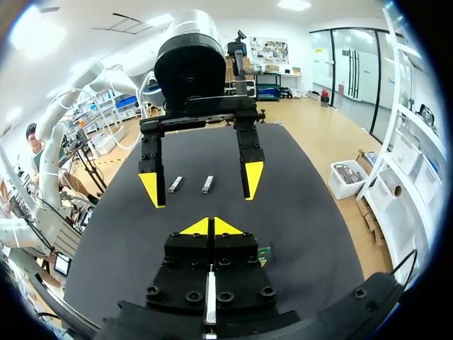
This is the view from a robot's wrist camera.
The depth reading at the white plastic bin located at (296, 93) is 3.092m.
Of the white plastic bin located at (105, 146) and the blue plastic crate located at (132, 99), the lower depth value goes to the white plastic bin.
